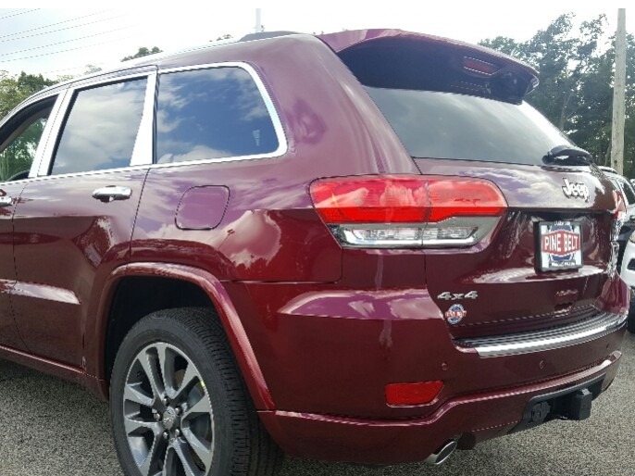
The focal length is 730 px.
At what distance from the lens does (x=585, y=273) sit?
2774mm

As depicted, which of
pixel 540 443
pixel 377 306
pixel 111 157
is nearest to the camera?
pixel 377 306

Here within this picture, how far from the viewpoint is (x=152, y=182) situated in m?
2.76

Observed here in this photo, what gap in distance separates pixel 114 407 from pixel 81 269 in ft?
1.97

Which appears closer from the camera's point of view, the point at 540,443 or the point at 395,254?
the point at 395,254

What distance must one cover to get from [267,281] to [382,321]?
40 centimetres

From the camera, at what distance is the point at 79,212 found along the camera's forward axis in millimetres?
3046

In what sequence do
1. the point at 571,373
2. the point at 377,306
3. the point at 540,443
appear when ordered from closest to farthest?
the point at 377,306 → the point at 571,373 → the point at 540,443

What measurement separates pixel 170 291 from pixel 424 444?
1.16 metres

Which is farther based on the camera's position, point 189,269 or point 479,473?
point 479,473

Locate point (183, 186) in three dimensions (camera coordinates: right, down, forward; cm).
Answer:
(-49, -19, 263)

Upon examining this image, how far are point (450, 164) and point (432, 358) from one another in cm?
63

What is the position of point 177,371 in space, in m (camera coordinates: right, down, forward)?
(-0.53, 0.50, 2.69)

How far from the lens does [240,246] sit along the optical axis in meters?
2.36

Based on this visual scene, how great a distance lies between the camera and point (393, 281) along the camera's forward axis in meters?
2.16

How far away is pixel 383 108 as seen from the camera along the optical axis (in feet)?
8.09

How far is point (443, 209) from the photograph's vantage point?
7.26 feet

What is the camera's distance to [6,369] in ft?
15.9

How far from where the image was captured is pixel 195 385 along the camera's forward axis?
8.54 ft

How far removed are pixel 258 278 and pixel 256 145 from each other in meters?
0.50

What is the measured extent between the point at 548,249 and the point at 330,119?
867 mm

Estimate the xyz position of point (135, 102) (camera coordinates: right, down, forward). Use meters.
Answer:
(-0.79, -0.59, 3.13)

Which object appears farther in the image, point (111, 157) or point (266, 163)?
point (111, 157)
